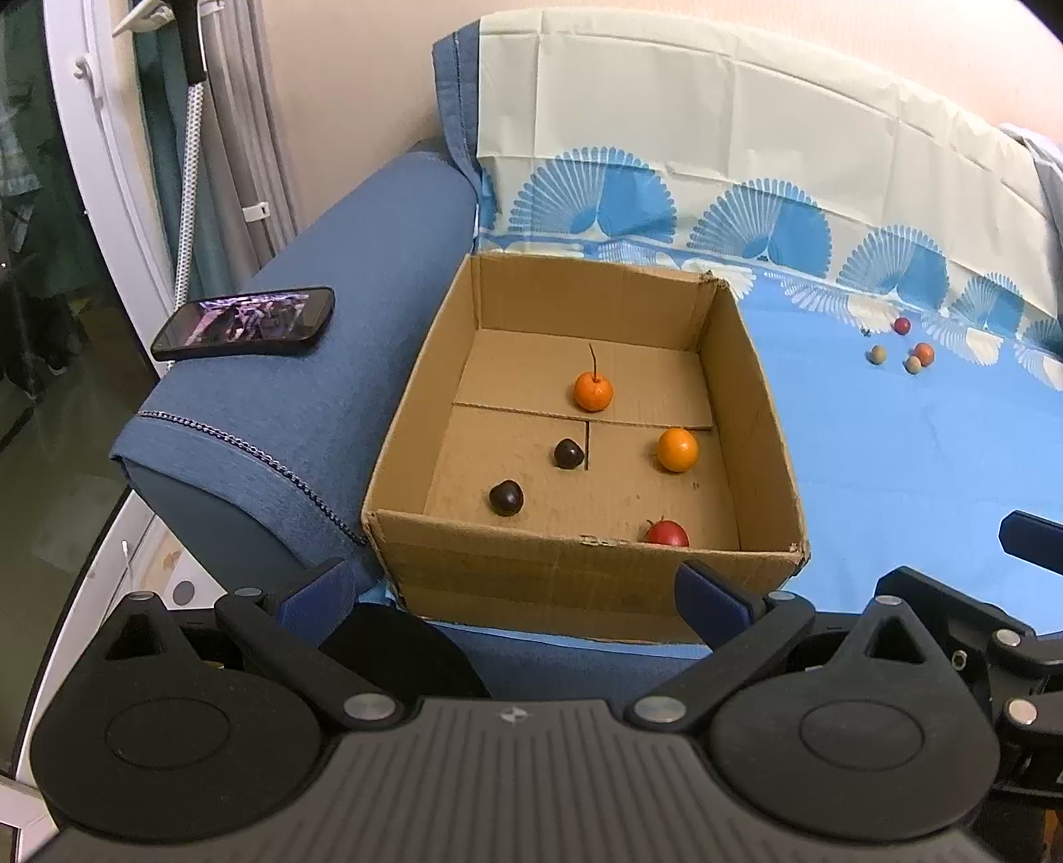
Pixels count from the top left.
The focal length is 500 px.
(1) If your backpack had only a little room left, which would be harder to squeeze in: the cardboard box seen at (485, 409) or the orange seen at (677, 447)?
1. the cardboard box 2. the orange
Solution: 1
(2) If the robot must push one through a tight opening, which is the safer choice, the orange seen at (677, 447) or the cardboard box seen at (485, 409)?
1. the orange 2. the cardboard box
Solution: 1
